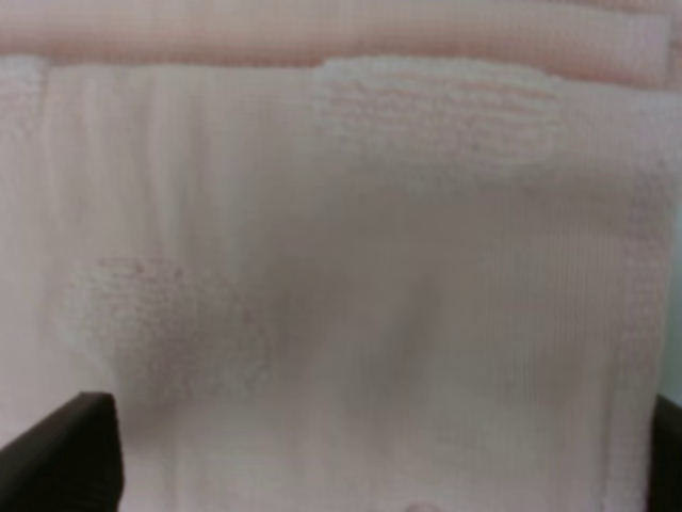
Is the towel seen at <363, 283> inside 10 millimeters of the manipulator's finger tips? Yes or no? no
